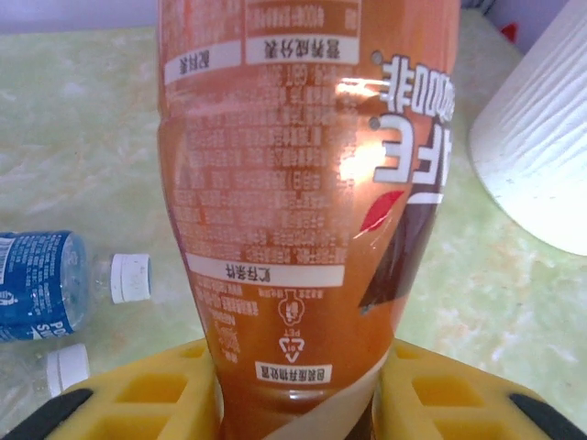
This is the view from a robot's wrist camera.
Measured from the camera, the point at (109, 22) is 0.401 meters away.
In this image, the point at (509, 62) is behind the blue-labelled bottle at (37, 284) by roughly 0.370 meters.
Depth-wise, of the point at (374, 366) and the point at (567, 414), the nearer is the point at (374, 366).
